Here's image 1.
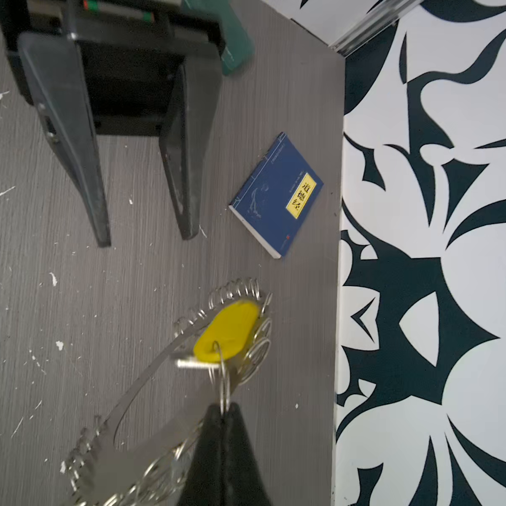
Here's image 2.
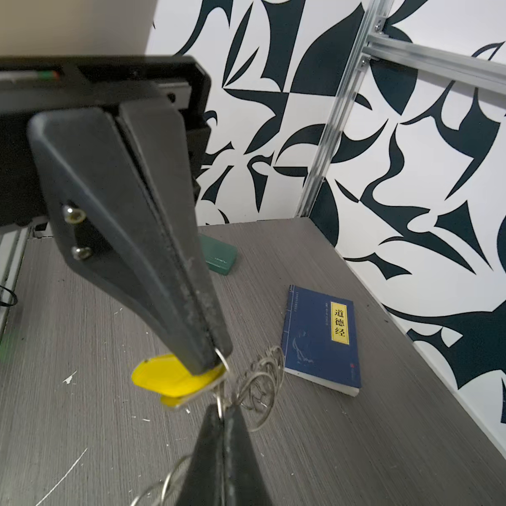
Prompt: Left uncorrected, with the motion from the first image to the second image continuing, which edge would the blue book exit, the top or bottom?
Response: bottom

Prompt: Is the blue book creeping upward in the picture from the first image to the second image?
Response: no

